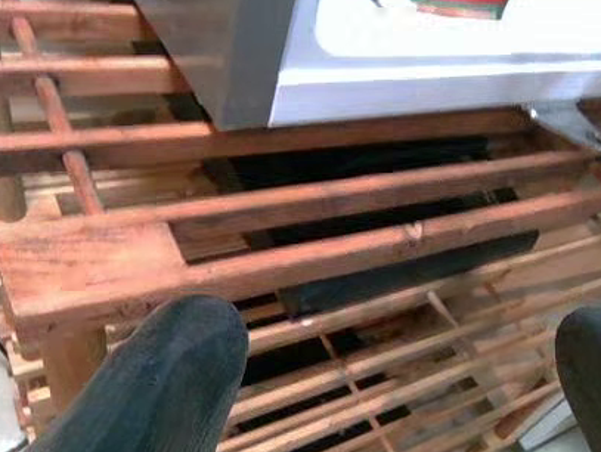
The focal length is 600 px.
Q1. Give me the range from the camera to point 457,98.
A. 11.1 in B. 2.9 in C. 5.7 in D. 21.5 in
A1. A. 11.1 in

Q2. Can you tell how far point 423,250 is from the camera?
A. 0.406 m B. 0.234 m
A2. B. 0.234 m

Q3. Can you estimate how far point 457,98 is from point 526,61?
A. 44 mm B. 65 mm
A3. A. 44 mm

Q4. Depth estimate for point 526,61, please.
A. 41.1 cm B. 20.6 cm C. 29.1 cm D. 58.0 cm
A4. C. 29.1 cm

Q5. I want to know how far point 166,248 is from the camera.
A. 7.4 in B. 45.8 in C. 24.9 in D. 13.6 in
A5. A. 7.4 in

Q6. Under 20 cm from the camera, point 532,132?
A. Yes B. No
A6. B. No

